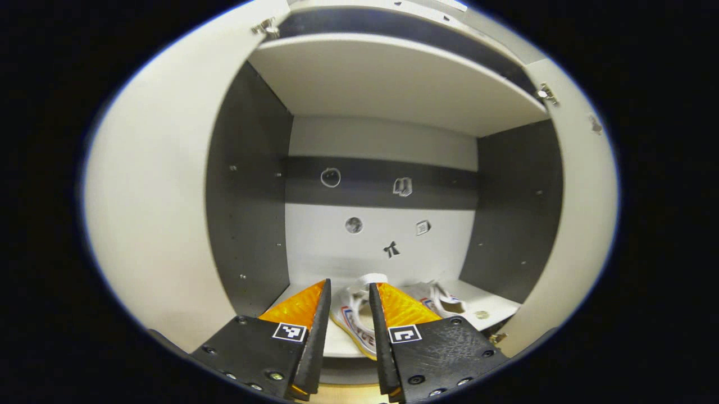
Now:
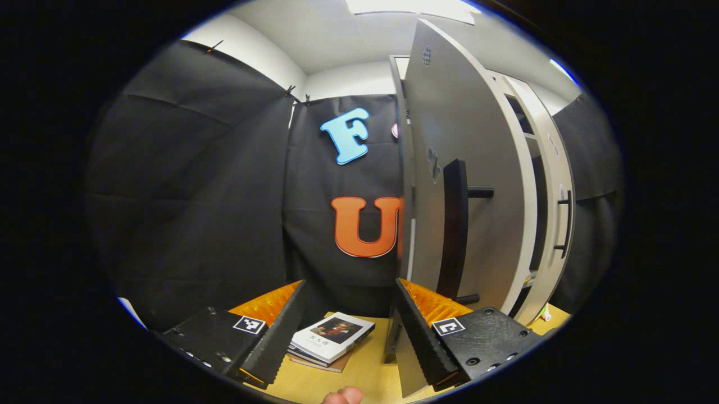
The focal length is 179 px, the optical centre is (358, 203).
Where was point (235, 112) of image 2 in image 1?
out of view
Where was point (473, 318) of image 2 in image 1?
on the gripper
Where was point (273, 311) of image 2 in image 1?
on the gripper
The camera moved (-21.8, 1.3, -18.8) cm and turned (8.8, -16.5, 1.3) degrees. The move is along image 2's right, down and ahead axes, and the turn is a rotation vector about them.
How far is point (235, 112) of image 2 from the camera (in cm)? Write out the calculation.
Match in image 1: out of view, so can't triangulate
Depth by eye ≈ 52.4 cm
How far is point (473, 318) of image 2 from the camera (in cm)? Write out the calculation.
Match in image 1: it moves with the camera, so can't triangulate
Depth by eye ≈ 6.2 cm
